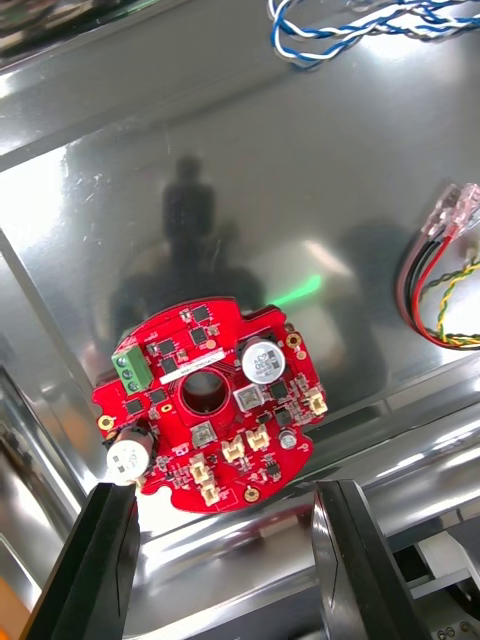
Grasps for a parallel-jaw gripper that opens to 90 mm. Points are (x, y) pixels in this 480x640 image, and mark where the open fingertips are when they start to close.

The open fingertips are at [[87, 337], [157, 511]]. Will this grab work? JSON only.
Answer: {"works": true}

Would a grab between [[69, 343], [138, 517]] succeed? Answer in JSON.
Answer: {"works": false, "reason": "slips"}

